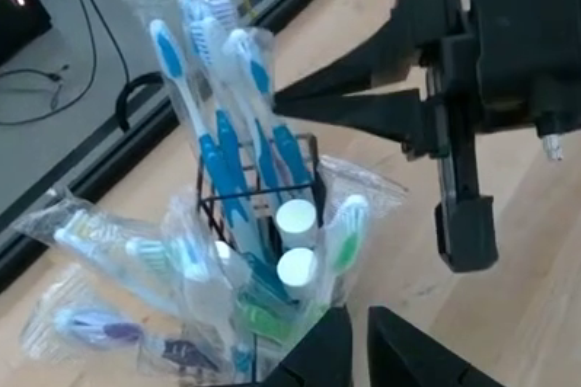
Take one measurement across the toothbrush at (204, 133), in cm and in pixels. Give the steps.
Physical span ≈ 13.4 cm
Endpoints: (156, 19), (257, 256)
Span in pixels = √((257 − 156)² + (256 − 19)²) = 258 px
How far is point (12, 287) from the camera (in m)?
0.39
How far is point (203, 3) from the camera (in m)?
0.22
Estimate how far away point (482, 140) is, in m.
0.40
